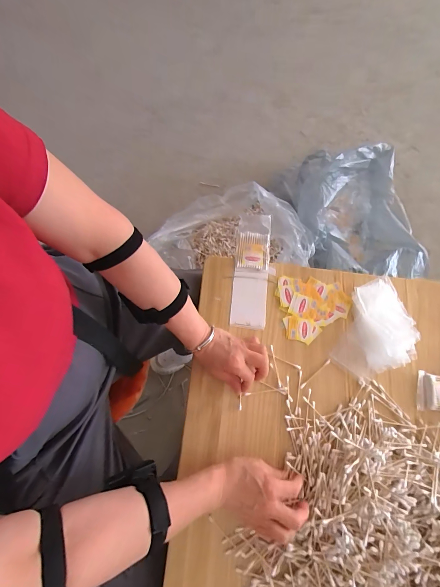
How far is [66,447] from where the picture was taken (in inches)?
16.94

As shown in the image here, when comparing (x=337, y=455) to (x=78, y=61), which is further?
(x=78, y=61)

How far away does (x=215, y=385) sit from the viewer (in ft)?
1.57

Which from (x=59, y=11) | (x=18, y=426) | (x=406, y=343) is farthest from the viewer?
(x=59, y=11)

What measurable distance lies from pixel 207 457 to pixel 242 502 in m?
0.09

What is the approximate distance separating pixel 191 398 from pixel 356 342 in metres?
0.29

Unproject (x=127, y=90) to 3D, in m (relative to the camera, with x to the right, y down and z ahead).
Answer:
(-0.425, -0.934, 1.347)

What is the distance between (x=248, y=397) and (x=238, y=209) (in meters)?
0.69

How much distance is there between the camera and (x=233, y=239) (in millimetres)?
941

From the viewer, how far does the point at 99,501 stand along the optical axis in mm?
315

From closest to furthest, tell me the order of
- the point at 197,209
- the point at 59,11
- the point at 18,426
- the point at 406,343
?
1. the point at 18,426
2. the point at 406,343
3. the point at 197,209
4. the point at 59,11

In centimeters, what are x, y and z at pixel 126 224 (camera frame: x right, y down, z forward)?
(-10.9, -8.1, 34.0)

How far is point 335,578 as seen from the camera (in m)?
0.38

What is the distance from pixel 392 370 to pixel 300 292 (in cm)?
20.1

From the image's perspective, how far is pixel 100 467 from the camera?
0.44 meters

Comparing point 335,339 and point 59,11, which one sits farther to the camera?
point 59,11

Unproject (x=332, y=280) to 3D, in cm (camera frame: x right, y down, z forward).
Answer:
(20.4, -2.4, 53.1)

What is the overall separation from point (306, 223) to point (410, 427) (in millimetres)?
612

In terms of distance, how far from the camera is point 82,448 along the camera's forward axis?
435mm

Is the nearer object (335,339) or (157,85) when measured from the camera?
(335,339)

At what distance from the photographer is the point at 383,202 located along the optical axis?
1010mm

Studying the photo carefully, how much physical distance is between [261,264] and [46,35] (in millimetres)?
1569

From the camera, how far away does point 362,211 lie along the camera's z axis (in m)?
1.05
